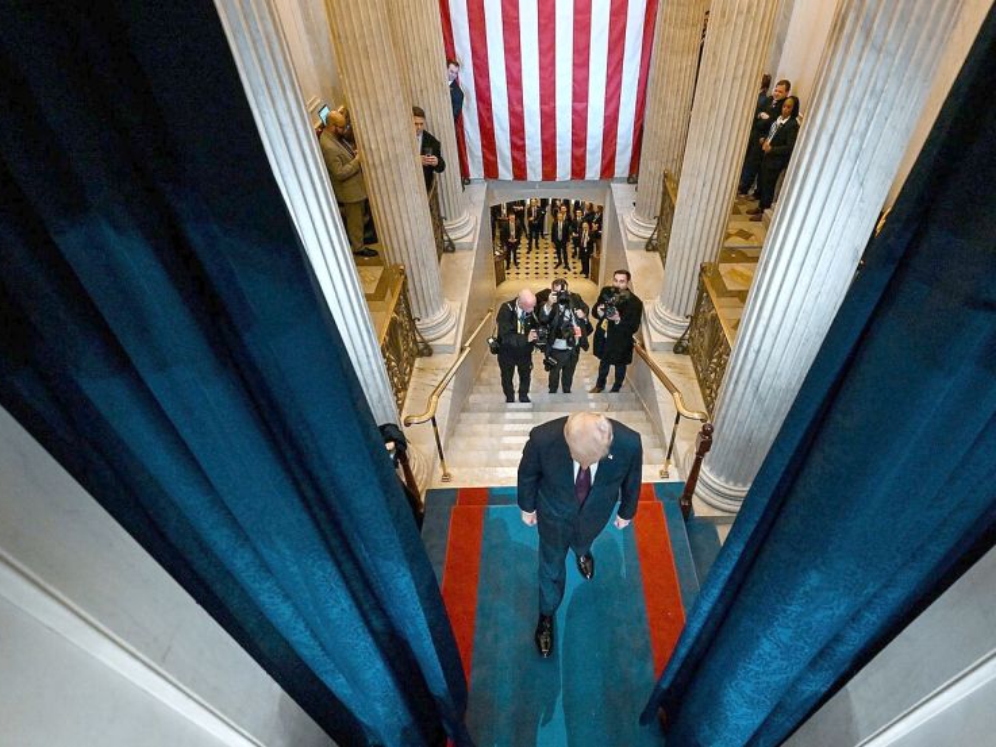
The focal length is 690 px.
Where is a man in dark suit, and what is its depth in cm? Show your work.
Pixel: (573, 496)
Edges: (541, 655), (595, 412)
Size in pixels = √((595 − 541)² + (655 − 412)²) = 249 px
Physical size ≈ 148.8 cm
Depth = focal length × physical size ÷ size in pixels = 690 × 148.8 ÷ 249 = 412.3 cm
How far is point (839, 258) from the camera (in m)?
4.178
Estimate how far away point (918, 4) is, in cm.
330.3
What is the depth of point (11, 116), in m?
1.788
